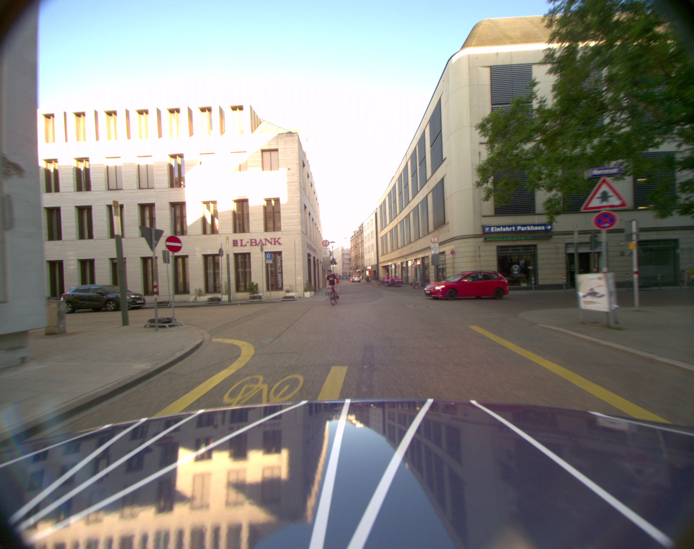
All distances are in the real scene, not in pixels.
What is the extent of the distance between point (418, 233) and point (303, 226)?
15762 mm

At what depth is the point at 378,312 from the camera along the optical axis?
9077mm

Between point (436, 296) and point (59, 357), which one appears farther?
point (436, 296)

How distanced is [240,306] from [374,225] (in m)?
47.9

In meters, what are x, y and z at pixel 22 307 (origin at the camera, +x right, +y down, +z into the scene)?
(-5.77, 0.53, 4.32)

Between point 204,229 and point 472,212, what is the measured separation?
798 inches

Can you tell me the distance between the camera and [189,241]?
18413 mm

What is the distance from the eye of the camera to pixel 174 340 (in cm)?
687

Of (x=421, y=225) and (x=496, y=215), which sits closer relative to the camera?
(x=496, y=215)

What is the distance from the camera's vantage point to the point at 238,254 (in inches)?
730

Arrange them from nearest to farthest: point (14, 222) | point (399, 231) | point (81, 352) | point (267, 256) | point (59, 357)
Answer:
point (14, 222), point (59, 357), point (81, 352), point (267, 256), point (399, 231)

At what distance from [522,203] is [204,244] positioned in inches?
950

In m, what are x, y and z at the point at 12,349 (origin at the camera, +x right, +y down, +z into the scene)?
(-5.89, 1.27, 4.27)

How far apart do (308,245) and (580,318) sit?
1800 cm

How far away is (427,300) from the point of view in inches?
469

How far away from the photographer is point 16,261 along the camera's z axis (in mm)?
4258

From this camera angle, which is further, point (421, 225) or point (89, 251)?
point (421, 225)

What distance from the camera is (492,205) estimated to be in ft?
58.7

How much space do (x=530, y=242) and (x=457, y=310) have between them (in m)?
13.6

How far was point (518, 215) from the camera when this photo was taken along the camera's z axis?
58.6 ft

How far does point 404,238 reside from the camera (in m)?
36.1

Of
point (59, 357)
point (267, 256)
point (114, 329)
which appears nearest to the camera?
point (59, 357)

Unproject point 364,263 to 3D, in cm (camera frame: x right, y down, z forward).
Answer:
(476, -412, 7263)
